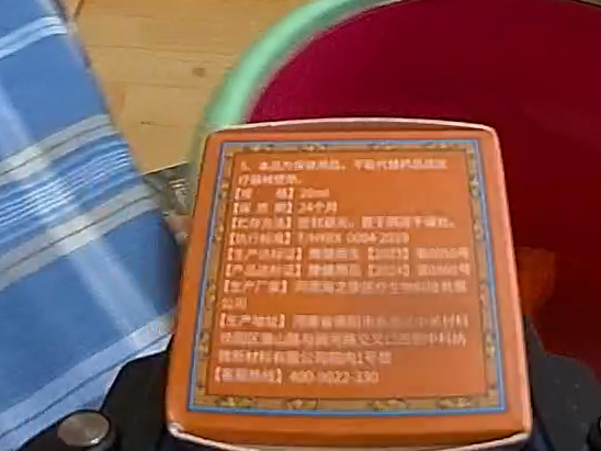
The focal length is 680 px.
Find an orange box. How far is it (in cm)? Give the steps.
Position in the image: (351, 335)
Edge pixels: (178, 314), (520, 314)
Span in the image = 520 − 178 = 342 px
Real span ≈ 4.4 cm
Distance from the camera = focal length × real span / span in the image = 680 × 4.4 / 342 = 8.7 cm
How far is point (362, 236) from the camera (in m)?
0.088
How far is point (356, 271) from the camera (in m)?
0.085
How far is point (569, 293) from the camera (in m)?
0.405
